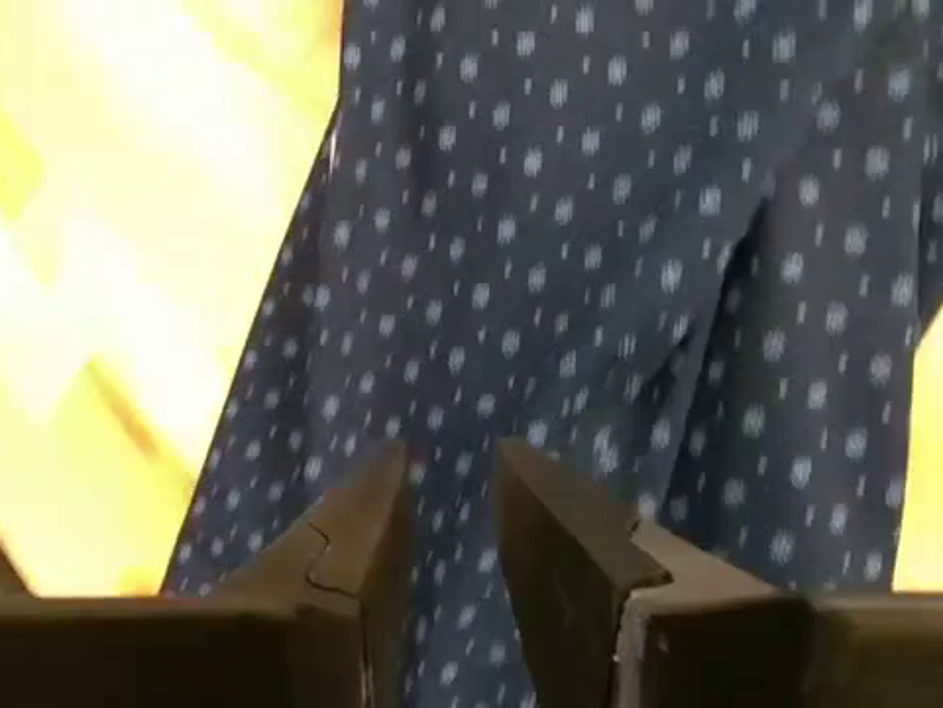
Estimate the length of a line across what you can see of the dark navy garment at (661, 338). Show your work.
Actual size ≈ 18.1 cm
Opposite edges: (293, 222), (906, 415)
Size in pixels = √((906 - 293)² + (415 - 222)²) = 643 px
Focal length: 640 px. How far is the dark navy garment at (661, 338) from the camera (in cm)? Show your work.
Distance = focal length · actual size / size in pixels = 640 · 18.1 / 643 = 18.0 cm
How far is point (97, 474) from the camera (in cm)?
25.1
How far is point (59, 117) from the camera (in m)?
0.26
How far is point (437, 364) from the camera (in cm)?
19.3
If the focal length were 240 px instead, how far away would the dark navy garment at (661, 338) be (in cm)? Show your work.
Distance = focal length · actual size / size in pixels = 240 · 18.1 / 643 = 6.8 cm
